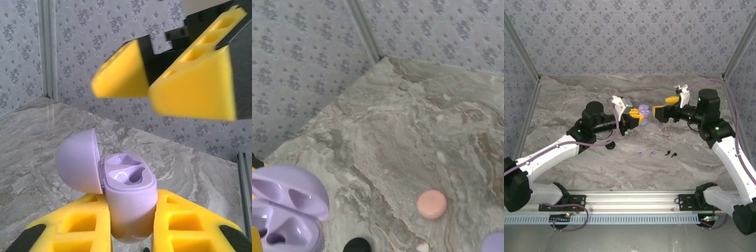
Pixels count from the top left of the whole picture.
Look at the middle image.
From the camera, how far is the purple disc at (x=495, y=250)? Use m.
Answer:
Around 0.338 m.
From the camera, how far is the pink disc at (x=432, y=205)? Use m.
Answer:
Around 0.422 m.
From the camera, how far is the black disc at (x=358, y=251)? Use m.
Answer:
Around 0.414 m.
